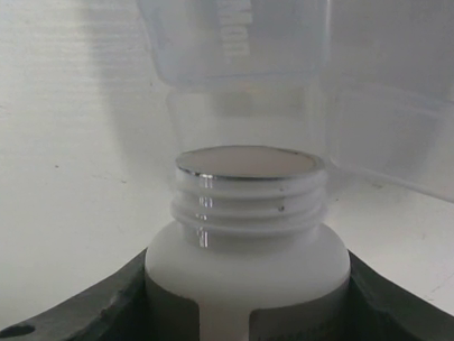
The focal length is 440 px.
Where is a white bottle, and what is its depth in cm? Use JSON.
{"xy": [248, 272], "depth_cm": 9.1}
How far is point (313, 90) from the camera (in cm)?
13.2
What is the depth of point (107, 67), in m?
0.13
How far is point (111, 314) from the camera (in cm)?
8.5
